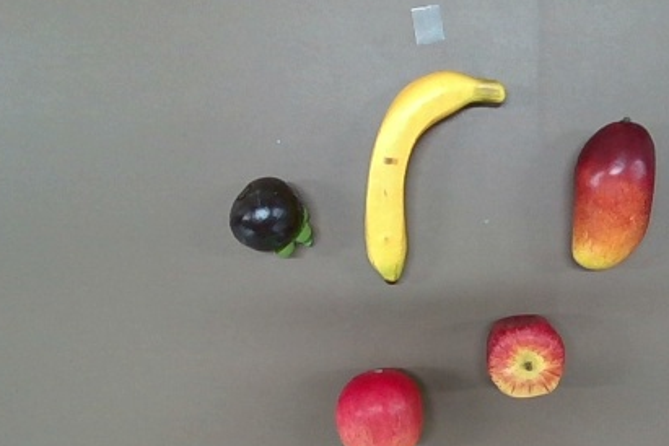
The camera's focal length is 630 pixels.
Q: In the picture, if the fruit @ (x=614, y=170) slid a little to the left, would the sideways gap between the fruit @ (x=614, y=170) and the banana widen?
A: no
Q: Sweeping across the image from its left edge, which of the fruit @ (x=614, y=170) or the banana would the gripper draw level with first?
A: the banana
Q: Using the usual image convention with the origin at the top-left corner, which has a greater row index: the fruit @ (x=614, y=170) or the banana?
A: the fruit
